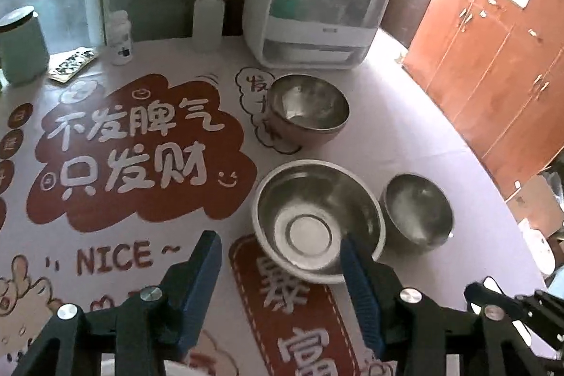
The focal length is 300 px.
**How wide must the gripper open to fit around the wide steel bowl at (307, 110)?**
approx. 11.8 centimeters

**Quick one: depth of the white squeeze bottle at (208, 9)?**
approx. 49.8 centimeters

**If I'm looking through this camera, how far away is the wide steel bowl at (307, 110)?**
approx. 44.0 centimeters

